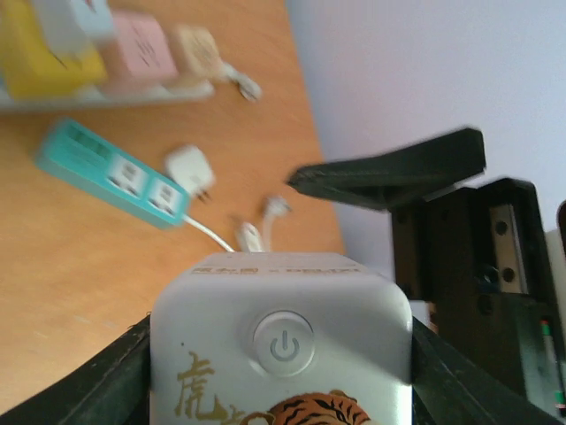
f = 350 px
Q1. Seen from the camera, does reaching the pink cube @ 138,59 from its left put the hand between the yellow cube @ 34,73 and the pink cube @ 138,59?
A1. Yes

Q2. To blur out the pink cube @ 138,59 for privacy, which half of the image should I blur, left or right?
A2. Left

Q3. Does the block @ 73,24 lie within pixel columns 0 to width / 2?
A3. Yes

